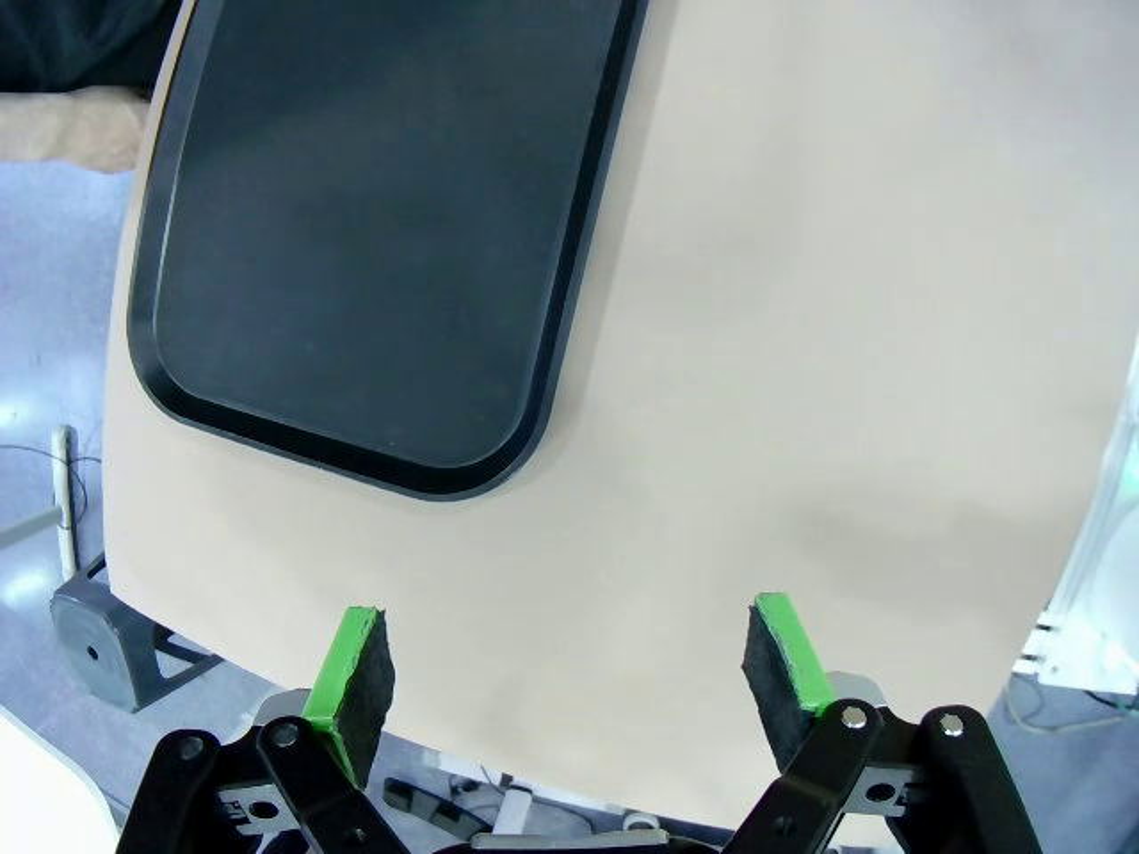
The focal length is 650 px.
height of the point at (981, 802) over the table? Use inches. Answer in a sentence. Its height is 9 in.
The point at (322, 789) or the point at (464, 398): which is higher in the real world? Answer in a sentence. It's the point at (322, 789).
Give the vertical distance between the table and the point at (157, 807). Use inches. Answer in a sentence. It's 10 in up.
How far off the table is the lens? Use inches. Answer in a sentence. It's 12 in up.
